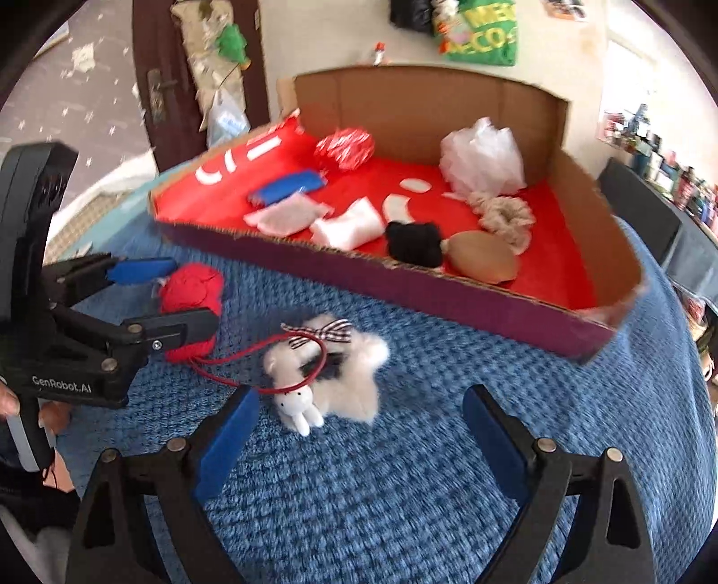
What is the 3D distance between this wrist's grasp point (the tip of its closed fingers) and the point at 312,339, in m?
0.034

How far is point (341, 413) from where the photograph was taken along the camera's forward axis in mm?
115

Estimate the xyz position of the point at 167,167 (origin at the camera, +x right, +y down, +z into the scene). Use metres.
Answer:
(-0.823, -0.617, 0.844)

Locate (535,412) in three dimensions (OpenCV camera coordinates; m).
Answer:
(0.087, 0.050, 0.110)

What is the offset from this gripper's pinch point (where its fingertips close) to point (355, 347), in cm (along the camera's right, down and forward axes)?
(-0.3, -1.9, 0.3)

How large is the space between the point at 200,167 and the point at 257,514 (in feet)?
0.983

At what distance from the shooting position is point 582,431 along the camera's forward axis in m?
0.097

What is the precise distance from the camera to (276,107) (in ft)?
4.049

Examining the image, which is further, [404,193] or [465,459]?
[404,193]

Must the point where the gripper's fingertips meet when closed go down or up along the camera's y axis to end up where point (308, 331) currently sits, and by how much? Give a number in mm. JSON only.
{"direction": "up", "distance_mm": 26}

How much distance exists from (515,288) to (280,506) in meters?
0.180

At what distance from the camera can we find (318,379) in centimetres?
12.1

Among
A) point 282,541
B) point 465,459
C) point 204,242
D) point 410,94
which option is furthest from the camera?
point 410,94

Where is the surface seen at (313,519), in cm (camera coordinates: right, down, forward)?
(-1.9, 8.3, 8.6)

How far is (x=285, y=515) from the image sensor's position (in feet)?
0.285

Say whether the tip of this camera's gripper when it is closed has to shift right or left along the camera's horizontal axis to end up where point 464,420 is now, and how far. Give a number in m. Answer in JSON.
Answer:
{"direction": "right", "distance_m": 0.047}

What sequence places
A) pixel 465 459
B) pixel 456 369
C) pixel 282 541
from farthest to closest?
pixel 456 369, pixel 465 459, pixel 282 541

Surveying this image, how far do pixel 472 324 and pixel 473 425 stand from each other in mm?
63

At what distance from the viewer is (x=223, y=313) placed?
0.163 metres

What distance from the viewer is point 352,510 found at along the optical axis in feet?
0.292

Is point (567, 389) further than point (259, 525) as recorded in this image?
Yes

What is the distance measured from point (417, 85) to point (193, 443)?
1.236 feet

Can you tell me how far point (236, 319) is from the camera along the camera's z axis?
0.524ft

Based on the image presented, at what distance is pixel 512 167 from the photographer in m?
0.218

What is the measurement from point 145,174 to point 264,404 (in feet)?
3.728

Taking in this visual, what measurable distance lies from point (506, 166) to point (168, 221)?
31.4cm

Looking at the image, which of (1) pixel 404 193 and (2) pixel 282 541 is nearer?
(2) pixel 282 541
